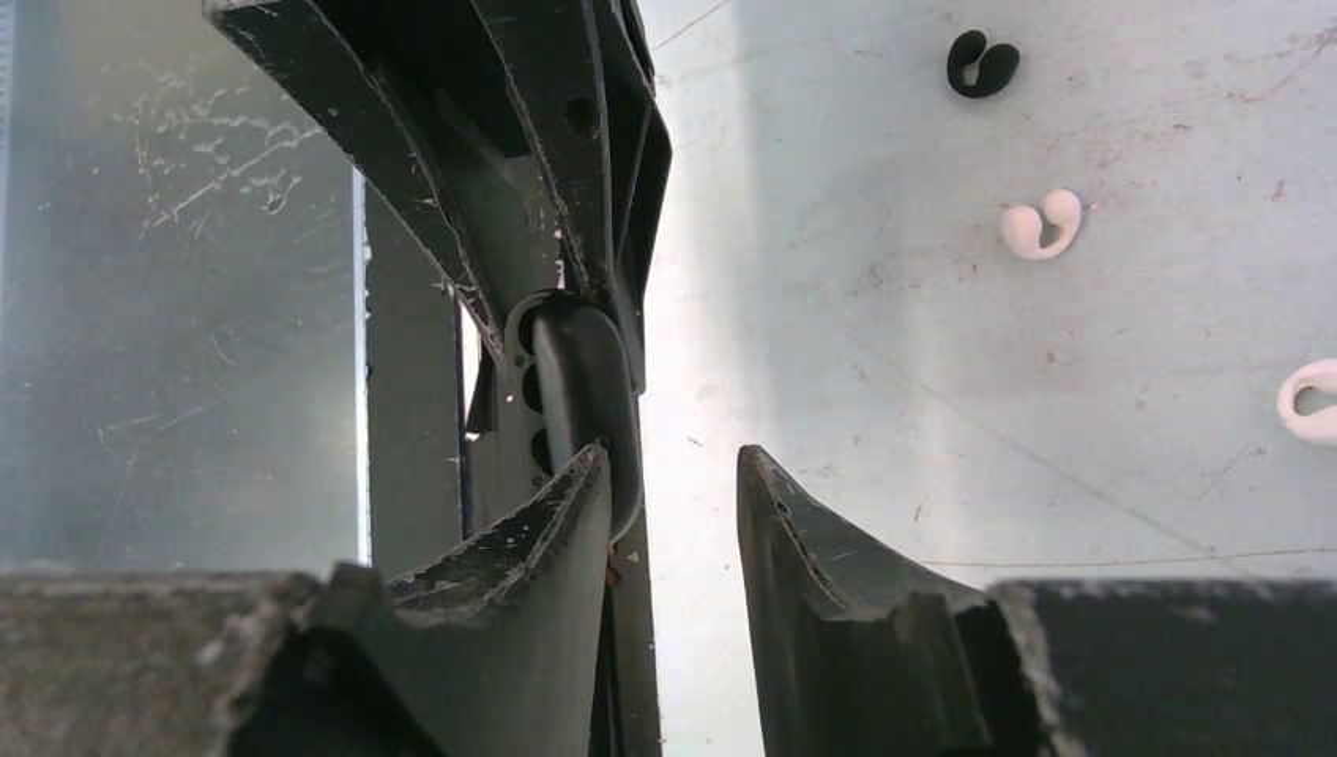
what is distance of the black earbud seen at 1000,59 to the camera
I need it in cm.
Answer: 25.5 centimetres
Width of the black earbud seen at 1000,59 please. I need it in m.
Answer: 0.025 metres
